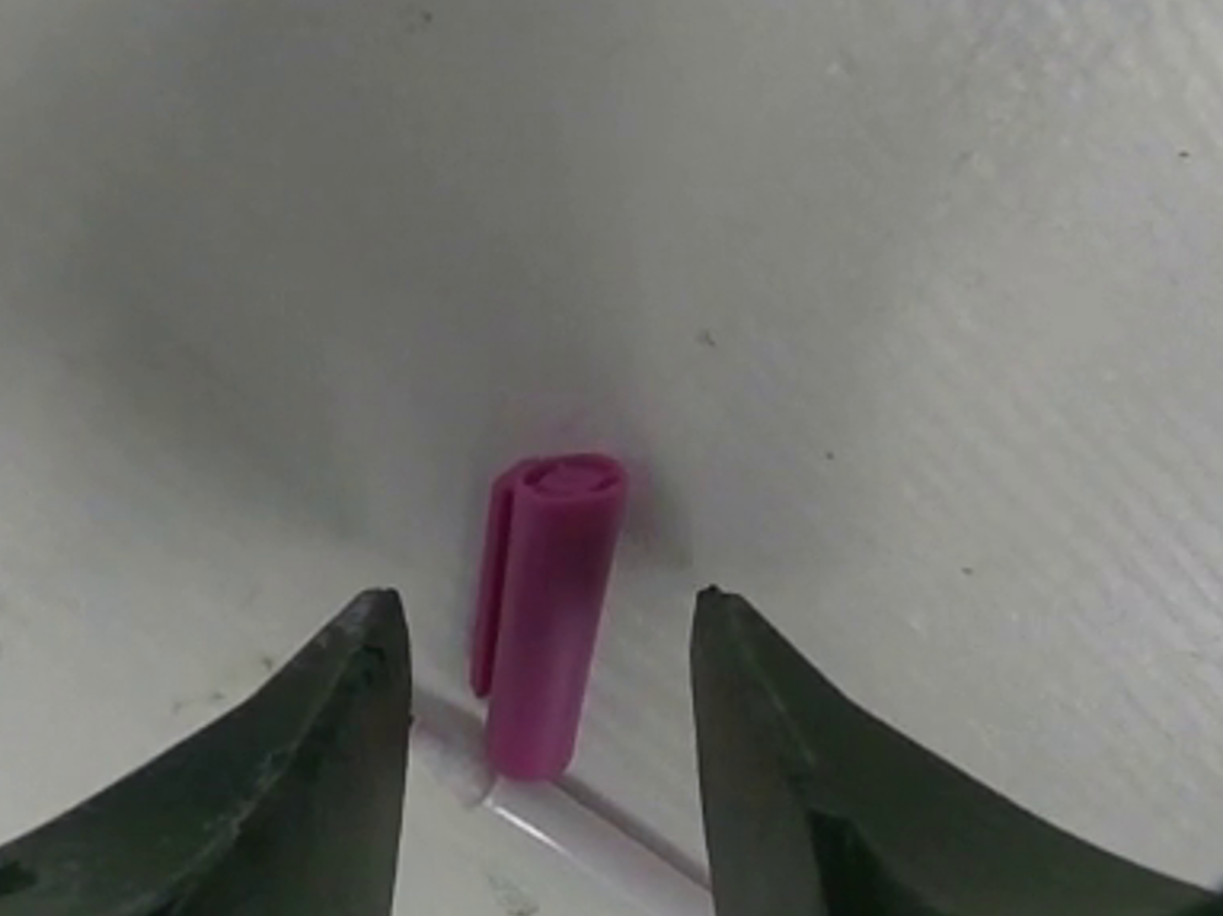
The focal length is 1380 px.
A gripper closing on the magenta cap needs an opening of about 0.6 inches.
distance from the white pen at pixel x=592, y=834 to the magenta cap at pixel x=547, y=601 is roughly 1.6 inches
